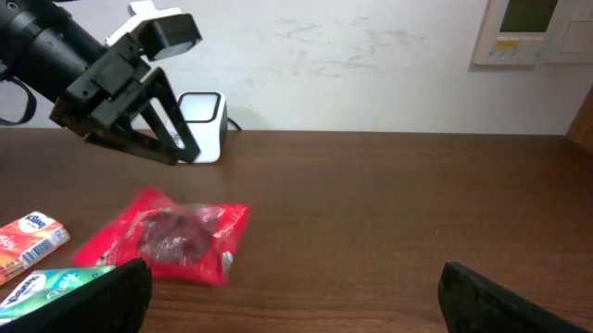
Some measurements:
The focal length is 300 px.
how far from the red snack bag seen at <183, 239> are the gripper tips right now
Use millimeters. Answer: 223 mm
How much does the wrist need to advance for the fingertips to be even with the barcode seen at <44, 246>? Use millimeters. Answer: 176 mm
Which direction and how far sideways to align the fingertips with the barcode seen at <44, 246>? Use millimeters. Answer: 264 mm left
